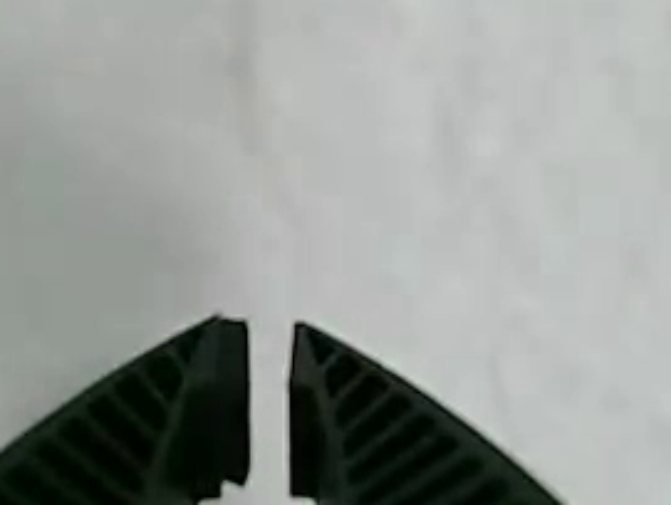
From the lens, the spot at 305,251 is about 14.6 centimetres away.
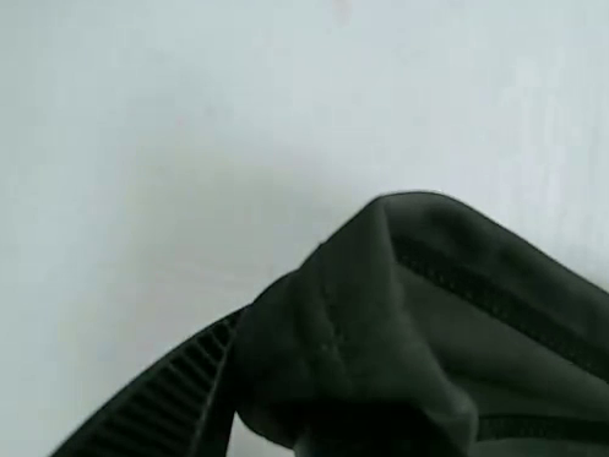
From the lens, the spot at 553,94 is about 23.2 centimetres away.
